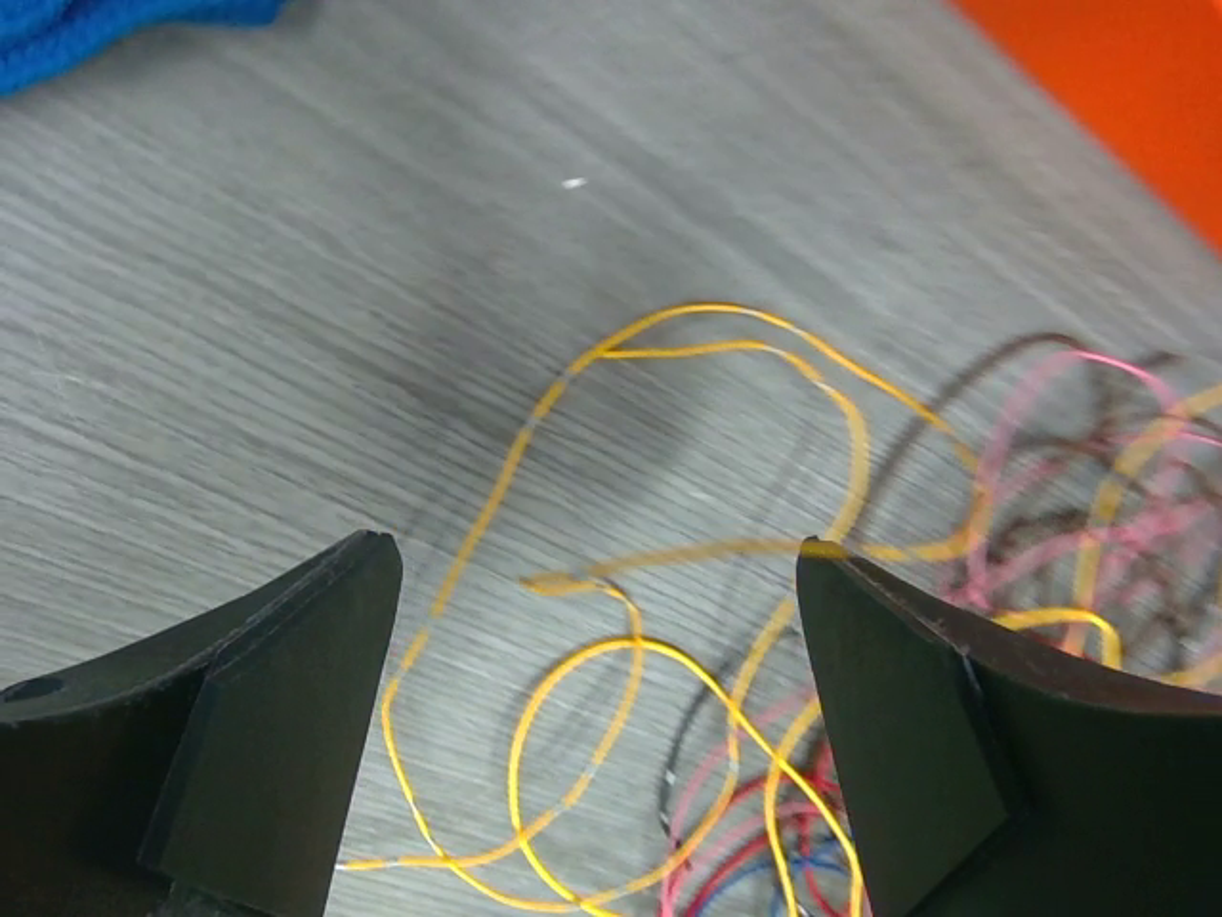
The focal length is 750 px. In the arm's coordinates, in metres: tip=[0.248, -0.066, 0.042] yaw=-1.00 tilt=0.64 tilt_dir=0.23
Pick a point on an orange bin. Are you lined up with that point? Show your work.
Orange bin: pixel (1131, 65)
Where the gripper would land if lowered straight down: (564, 502)
Offset right in the picture ~ 0.113 m
Offset up in the picture ~ 0.095 m
Picture right, in the arm's axes = (cos(yaw), sin(yaw)) = (cos(-1.00), sin(-1.00)) = (0.540, -0.841)
Picture up, in the arm's axes = (-sin(yaw), cos(yaw)) = (0.841, 0.540)
Move = offset right * picture right + offset up * picture up = 0.113 * (0.540, -0.841) + 0.095 * (0.841, 0.540) = (0.141, -0.044) m
Goal = tip + move = (0.248, -0.066) + (0.141, -0.044) = (0.389, -0.110) m
Distance to move = sqrt(0.141**2 + (-0.044)**2) = 0.148 m
Lined up (within 0.02 m)? 0.148 >= 0.02, so no
